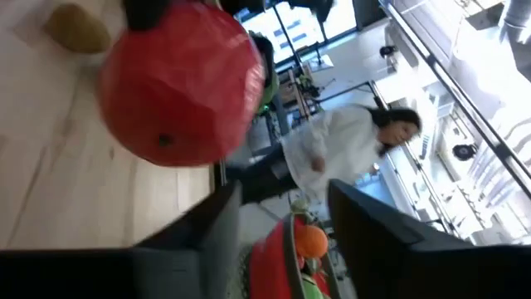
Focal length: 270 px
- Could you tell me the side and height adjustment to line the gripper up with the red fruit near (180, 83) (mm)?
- 44 mm to the left; 42 mm up
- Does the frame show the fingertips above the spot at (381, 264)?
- Yes
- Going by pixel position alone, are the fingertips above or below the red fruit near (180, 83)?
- Below
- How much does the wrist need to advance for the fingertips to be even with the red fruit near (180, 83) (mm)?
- About 14 mm
